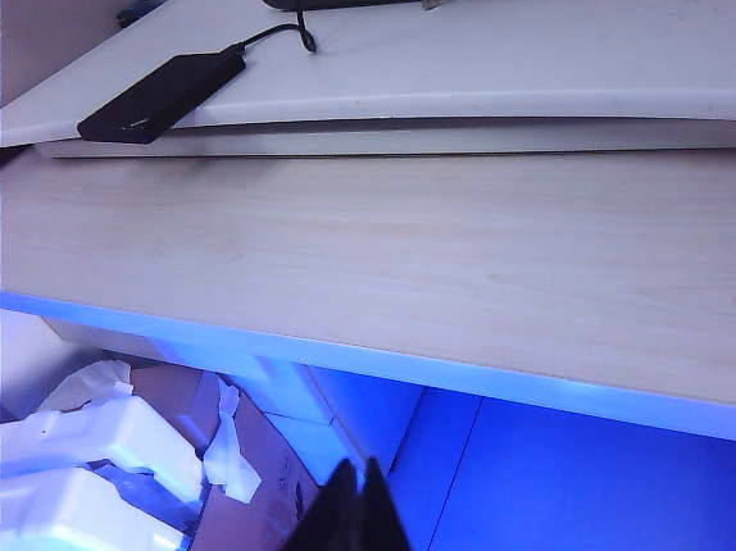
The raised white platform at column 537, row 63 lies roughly 0.305 m from the fingertips.
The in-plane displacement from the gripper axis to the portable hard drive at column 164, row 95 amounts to 0.194 m left and 0.058 m down.
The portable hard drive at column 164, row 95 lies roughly 0.428 m from the fingertips.
